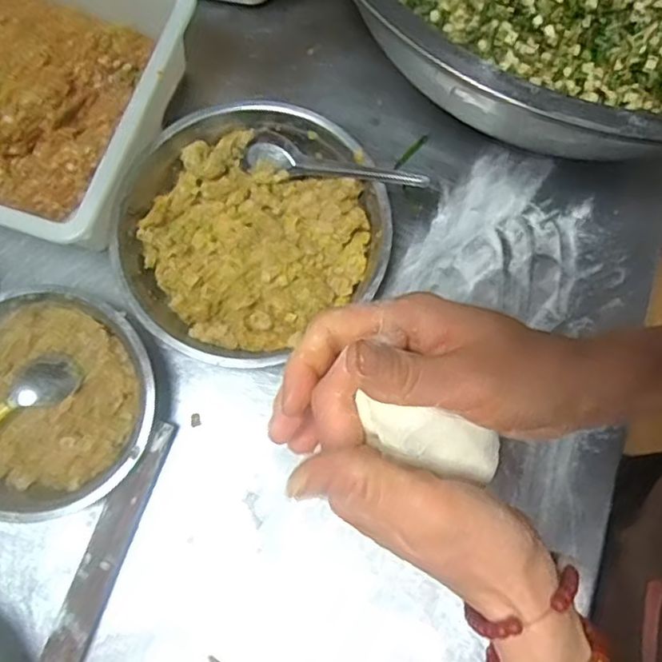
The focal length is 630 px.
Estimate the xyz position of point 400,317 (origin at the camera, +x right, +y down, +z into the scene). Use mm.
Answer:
(28, -6, 248)

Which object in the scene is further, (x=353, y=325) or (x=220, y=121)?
(x=220, y=121)

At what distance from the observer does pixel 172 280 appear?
0.52 m

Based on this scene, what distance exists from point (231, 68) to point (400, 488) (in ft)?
1.72

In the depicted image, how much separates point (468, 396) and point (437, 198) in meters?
0.38

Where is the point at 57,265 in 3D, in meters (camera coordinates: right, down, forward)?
(-0.243, -0.058, 0.559)

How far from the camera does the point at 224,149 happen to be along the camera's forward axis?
54.1 centimetres

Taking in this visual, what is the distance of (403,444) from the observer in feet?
0.77

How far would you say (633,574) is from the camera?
45.9cm

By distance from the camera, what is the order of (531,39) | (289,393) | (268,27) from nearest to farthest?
(289,393) → (531,39) → (268,27)

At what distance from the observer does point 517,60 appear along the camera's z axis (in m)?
0.51

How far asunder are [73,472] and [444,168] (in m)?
0.41

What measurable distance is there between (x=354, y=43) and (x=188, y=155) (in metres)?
0.20

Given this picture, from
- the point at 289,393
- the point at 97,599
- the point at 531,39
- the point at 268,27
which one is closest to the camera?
the point at 289,393

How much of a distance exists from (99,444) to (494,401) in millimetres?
367

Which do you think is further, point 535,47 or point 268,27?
point 268,27

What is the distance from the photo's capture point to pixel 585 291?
1.822ft

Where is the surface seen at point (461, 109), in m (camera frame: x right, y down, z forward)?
(0.109, -0.185, 0.524)

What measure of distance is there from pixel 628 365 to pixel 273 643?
37.1 centimetres

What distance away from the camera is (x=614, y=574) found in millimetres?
487

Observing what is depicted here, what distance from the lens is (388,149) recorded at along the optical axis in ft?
1.93

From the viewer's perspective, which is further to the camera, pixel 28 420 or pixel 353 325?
pixel 28 420

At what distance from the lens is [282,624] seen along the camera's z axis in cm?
49.1
